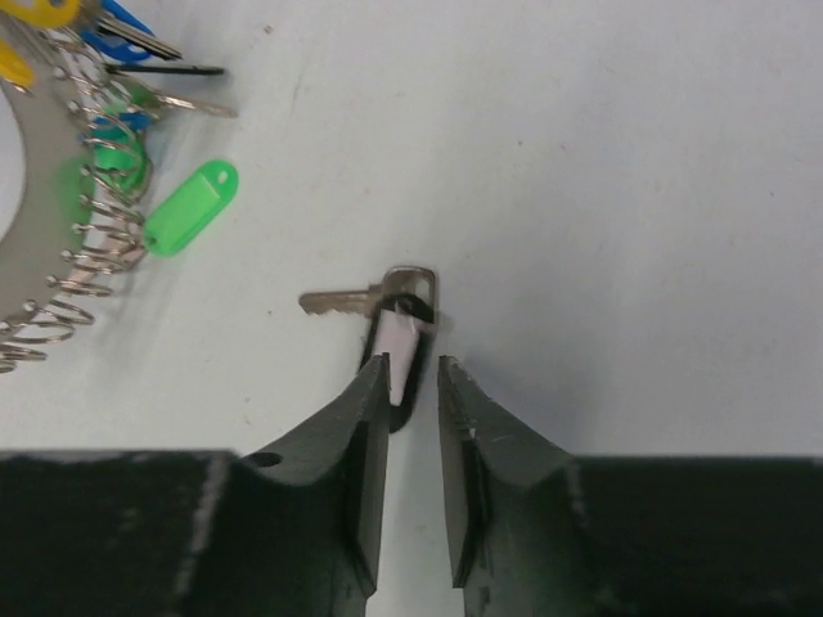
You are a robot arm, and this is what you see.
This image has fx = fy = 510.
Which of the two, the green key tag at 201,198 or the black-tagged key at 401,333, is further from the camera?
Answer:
the green key tag
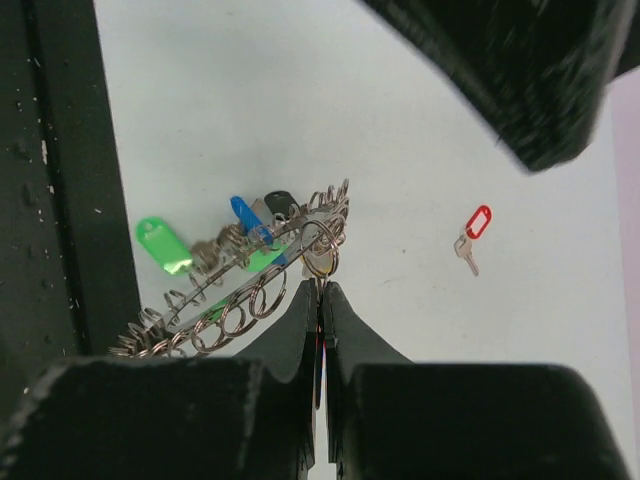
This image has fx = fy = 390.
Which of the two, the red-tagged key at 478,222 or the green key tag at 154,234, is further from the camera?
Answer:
the red-tagged key
